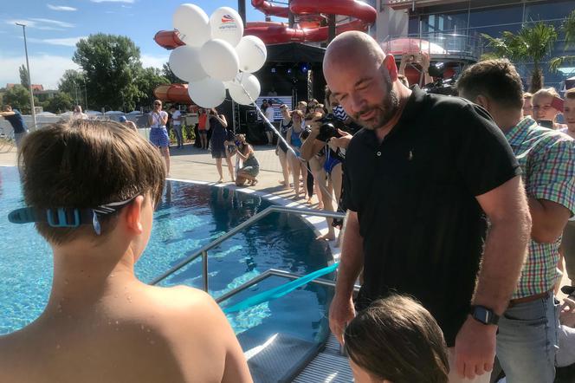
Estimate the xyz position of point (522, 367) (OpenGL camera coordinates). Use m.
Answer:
(0.94, -0.70, -1.73)

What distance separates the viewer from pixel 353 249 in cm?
193

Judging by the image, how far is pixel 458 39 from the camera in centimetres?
2267

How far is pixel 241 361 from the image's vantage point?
38.8 inches

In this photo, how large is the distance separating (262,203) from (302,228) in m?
1.73

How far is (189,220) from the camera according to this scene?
812cm

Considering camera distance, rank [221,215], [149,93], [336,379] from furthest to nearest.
[149,93] → [221,215] → [336,379]

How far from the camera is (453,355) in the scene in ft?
5.05

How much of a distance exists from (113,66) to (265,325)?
55.7 metres

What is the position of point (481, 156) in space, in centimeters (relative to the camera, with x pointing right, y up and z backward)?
(64, 12, -142)

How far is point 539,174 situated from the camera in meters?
1.65

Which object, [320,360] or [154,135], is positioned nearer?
[320,360]

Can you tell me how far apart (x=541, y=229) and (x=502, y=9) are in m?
26.0

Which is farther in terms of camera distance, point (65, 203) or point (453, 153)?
point (453, 153)

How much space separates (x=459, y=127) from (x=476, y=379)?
0.88 meters

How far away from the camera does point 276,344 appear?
3.55m

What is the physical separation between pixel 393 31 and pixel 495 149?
2962 cm

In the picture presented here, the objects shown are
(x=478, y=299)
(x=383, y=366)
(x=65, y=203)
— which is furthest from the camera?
(x=478, y=299)

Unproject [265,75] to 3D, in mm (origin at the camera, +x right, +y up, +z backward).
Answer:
(-890, 4662, -17469)

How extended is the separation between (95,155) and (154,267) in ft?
18.4

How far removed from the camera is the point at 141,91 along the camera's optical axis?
2263 inches

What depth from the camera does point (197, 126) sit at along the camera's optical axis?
17719 millimetres
